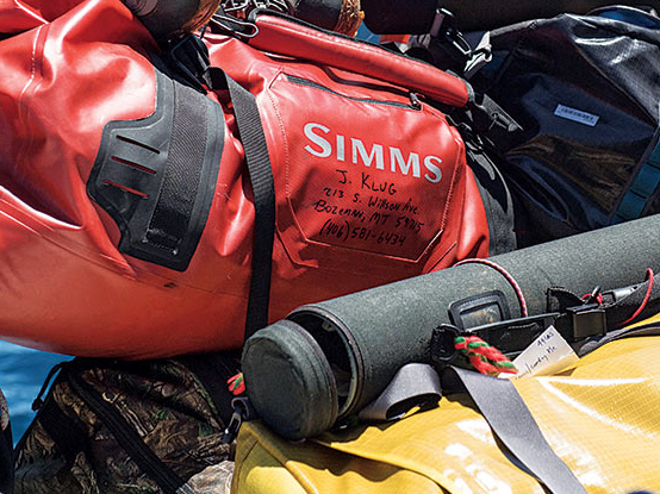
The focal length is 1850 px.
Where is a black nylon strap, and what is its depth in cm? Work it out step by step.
Location: (260, 195)
Edge pixels: (226, 74), (267, 324)
Size in pixels = √((267 - 226)² + (324 - 74)²) = 253 px
Physical size ≈ 23.7 cm
Depth = focal length × physical size / size in pixels = 1850 × 23.7 / 253 = 173.3 cm
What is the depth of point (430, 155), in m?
1.86
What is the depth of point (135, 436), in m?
1.75
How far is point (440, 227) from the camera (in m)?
1.87
